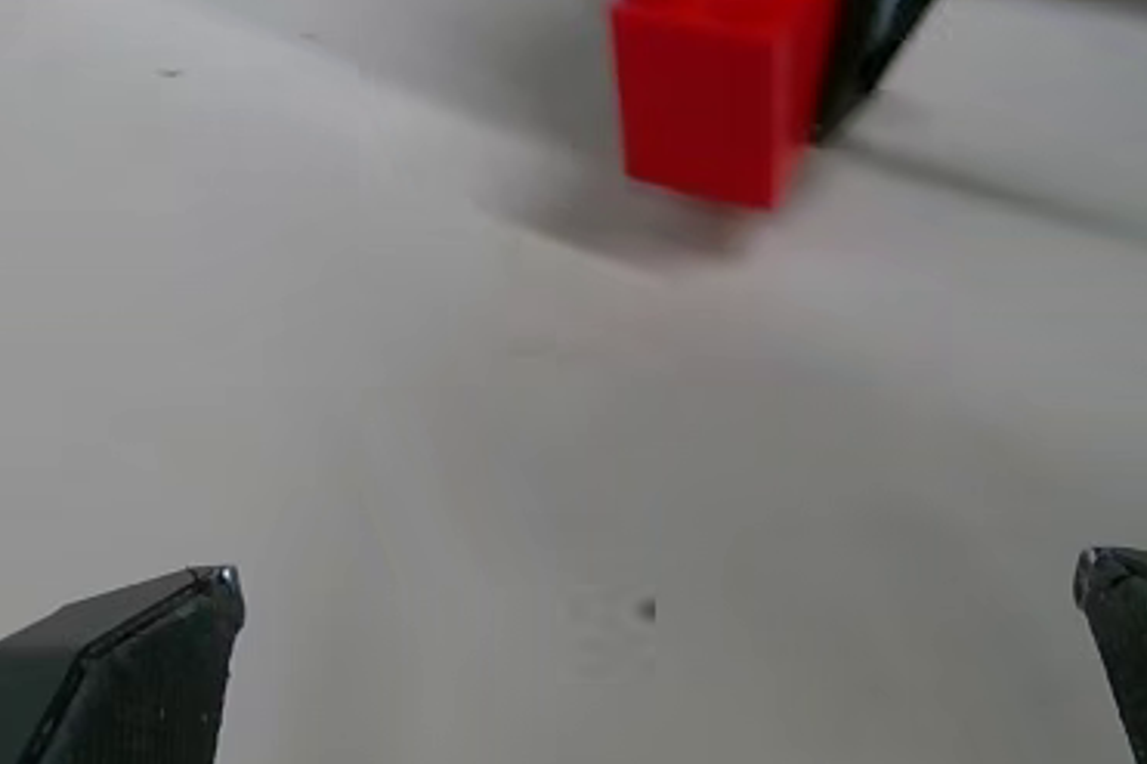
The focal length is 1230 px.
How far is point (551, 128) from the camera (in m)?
0.259
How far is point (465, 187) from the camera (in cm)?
24.7
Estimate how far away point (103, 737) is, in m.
0.073
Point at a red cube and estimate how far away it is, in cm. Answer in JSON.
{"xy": [731, 60], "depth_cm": 20.4}
